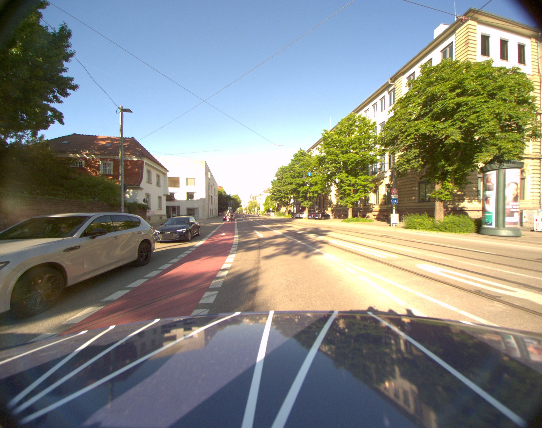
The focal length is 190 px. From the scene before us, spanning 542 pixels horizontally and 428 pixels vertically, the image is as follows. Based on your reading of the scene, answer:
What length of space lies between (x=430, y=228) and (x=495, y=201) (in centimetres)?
392

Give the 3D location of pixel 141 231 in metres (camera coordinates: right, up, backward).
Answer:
(-4.19, -0.50, -6.12)

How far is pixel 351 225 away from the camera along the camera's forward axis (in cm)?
2294

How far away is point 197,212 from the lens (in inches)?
1751

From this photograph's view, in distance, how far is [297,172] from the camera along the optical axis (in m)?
38.6

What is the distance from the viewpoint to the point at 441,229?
1383 cm

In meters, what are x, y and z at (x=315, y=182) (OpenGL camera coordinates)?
(9.10, 7.04, -40.26)

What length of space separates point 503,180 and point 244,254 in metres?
15.6

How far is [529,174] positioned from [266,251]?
94.7 feet

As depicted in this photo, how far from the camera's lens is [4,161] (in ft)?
31.8

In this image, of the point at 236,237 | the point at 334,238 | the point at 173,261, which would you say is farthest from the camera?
the point at 236,237

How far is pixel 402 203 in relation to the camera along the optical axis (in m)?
24.3

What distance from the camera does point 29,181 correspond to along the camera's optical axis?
10.8m

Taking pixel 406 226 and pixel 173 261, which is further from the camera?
pixel 406 226

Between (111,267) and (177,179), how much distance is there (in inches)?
1851

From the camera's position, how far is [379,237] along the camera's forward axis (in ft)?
39.3

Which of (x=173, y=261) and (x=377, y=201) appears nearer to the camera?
(x=173, y=261)

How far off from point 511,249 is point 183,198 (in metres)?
47.0

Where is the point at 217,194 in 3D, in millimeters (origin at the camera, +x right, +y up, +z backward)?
(-20299, 7998, -71394)

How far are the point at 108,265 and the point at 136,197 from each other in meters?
20.4

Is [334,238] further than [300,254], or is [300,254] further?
[334,238]

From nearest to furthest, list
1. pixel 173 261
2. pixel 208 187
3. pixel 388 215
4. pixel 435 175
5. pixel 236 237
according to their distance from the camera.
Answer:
pixel 173 261 < pixel 236 237 < pixel 435 175 < pixel 388 215 < pixel 208 187

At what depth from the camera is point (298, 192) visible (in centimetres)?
4510
